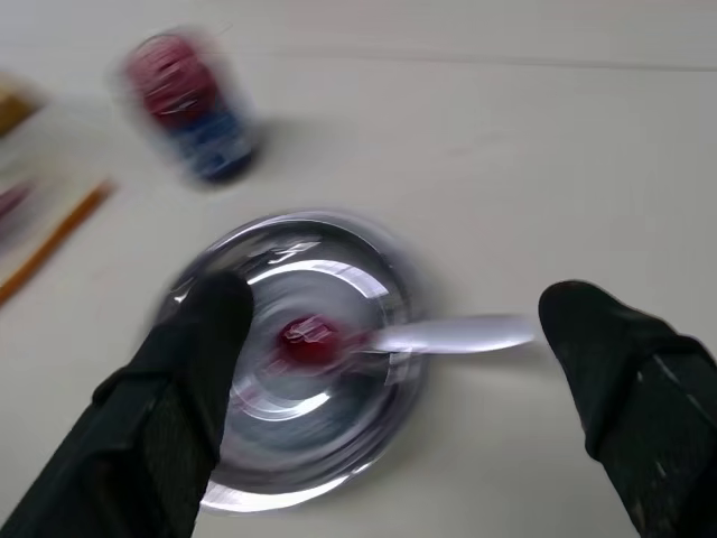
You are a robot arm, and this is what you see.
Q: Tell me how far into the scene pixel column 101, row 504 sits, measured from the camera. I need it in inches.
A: About 2.2 inches.
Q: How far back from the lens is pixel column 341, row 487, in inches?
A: About 7.1 inches.
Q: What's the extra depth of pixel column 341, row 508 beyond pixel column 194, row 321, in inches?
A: About 3.8 inches.
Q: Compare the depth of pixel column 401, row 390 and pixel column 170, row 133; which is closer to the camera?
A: Pixel column 401, row 390.
